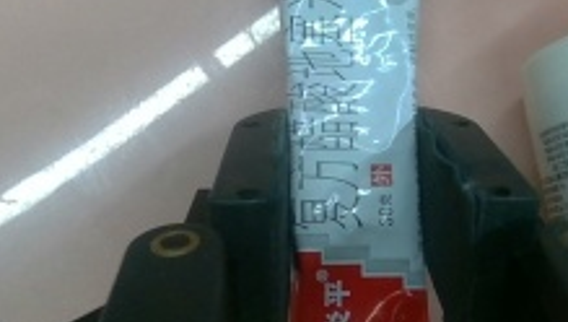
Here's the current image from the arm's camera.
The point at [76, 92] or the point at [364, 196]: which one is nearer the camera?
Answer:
The point at [364, 196] is the nearer one.
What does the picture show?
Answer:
A dark gripper's jaws are on either side of a shiny white and red package with Chinese writing, above a pale surface with a bright streak of light and a white object at the right edge.
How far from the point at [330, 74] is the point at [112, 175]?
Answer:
Best guess: 4.8 centimetres.
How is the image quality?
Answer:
Slightly blurry and low resolution
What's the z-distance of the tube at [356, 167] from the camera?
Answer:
Depth: 8.9 centimetres.
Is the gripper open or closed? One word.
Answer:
Closed
